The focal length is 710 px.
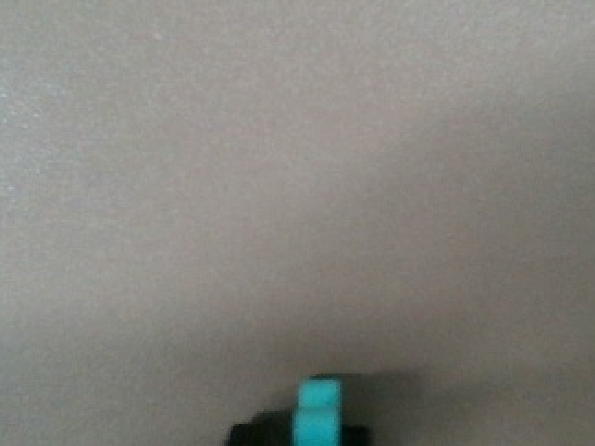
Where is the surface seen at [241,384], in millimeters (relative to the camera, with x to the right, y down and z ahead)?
(-12, 36, 159)

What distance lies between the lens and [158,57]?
0.500 ft

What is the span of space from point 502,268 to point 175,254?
7.1 cm

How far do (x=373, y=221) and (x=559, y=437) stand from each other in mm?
64

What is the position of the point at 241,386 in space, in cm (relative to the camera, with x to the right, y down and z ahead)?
(-1.2, 3.6, 15.9)

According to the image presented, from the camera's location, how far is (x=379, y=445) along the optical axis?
15.8cm

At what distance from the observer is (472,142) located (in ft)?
0.491

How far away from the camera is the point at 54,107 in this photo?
155 mm

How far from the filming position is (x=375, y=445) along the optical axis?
15.8cm

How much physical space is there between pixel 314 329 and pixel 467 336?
0.033 m

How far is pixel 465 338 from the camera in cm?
15.4

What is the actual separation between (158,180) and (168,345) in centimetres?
3.6

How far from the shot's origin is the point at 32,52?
154 millimetres

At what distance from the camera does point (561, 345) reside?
6.03 inches

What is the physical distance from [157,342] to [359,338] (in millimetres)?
44

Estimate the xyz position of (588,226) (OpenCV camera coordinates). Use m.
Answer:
(0.063, 0.001, 0.150)

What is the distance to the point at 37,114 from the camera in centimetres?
15.5
